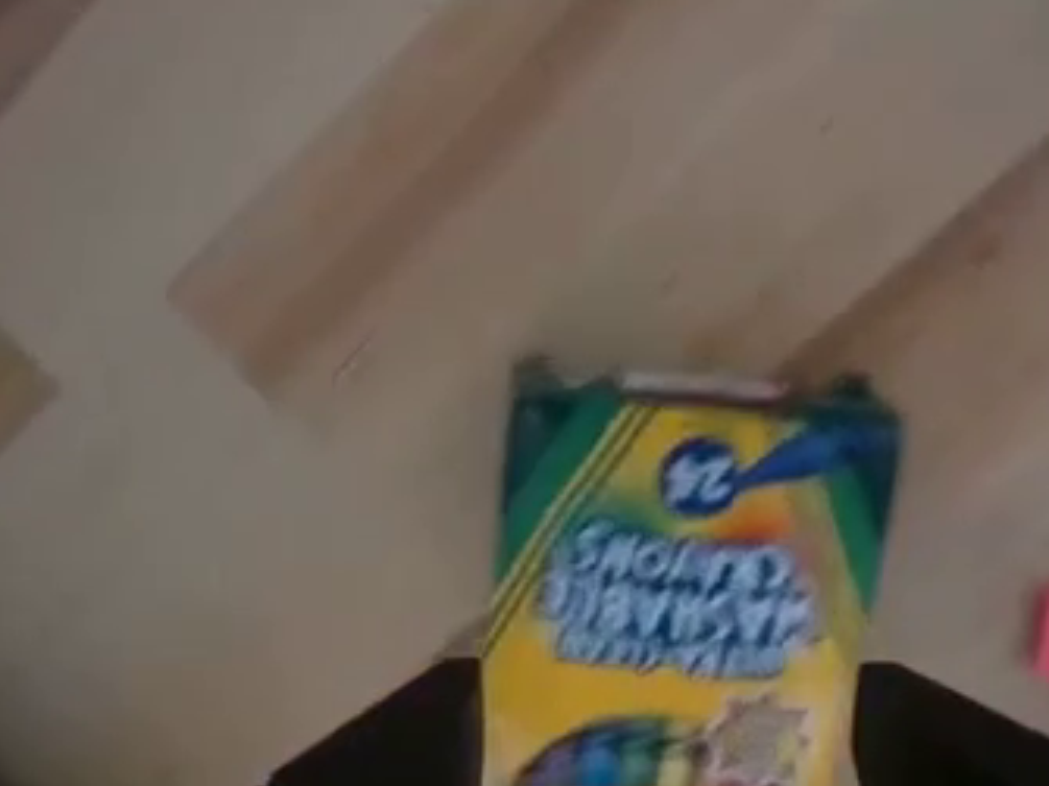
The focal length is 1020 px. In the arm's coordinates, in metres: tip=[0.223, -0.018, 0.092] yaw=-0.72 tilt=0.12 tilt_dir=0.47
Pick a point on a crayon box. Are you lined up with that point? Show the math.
Crayon box: at (684, 627)
Going straight down, the gripper lands at: (626, 535)
Offset right in the picture ≈ 0.011 m
Offset up in the picture ≈ -0.019 m
Picture right, in the arm's axes = (cos(yaw), sin(yaw)) = (cos(-0.72), sin(-0.72)) = (0.752, -0.659)
Picture up, in the arm's axes = (-sin(yaw), cos(yaw)) = (0.659, 0.752)
Move = offset right × picture right + offset up × picture up = 0.011 × (0.752, -0.659) + (-0.019) × (0.659, 0.752) = (-0.004, -0.022) m
Goal = tip + move = (0.223, -0.018) + (-0.004, -0.022) = (0.219, -0.040) m
Length of the move = √((-0.004)² + (-0.022)²) = 0.022 m
Lined up (within 0.02 m)? 0.022 ≥ 0.02, so no
